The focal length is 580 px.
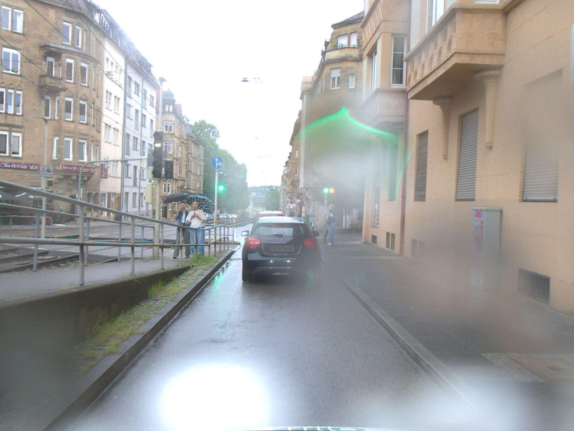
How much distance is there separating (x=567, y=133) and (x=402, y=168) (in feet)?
36.6

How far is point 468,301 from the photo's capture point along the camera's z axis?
9721mm

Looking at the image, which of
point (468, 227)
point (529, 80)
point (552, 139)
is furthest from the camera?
point (468, 227)

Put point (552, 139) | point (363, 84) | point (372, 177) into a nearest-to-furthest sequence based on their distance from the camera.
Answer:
point (552, 139)
point (363, 84)
point (372, 177)

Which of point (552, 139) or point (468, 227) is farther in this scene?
point (468, 227)

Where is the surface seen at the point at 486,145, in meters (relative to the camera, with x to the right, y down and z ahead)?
(4.20, -1.40, 12.19)

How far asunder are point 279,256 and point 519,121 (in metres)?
5.37

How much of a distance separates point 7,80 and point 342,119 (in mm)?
29126

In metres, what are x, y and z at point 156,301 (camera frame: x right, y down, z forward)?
(-2.04, 1.29, 9.10)

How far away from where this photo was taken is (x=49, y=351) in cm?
509

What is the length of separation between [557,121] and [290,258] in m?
5.67

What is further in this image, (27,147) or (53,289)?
(27,147)

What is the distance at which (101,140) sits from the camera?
202ft

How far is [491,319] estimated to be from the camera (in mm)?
8105

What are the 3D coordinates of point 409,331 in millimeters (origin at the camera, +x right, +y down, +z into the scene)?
(1531, 1388, 7269)

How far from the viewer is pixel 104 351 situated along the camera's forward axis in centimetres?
576

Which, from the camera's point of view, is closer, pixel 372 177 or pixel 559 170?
pixel 559 170

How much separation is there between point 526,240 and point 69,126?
49779 mm

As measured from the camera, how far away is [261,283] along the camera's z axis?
12601mm

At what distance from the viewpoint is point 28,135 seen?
51073 millimetres

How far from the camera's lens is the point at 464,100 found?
1371 cm

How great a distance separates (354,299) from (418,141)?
29.4ft

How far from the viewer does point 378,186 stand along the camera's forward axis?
25960mm
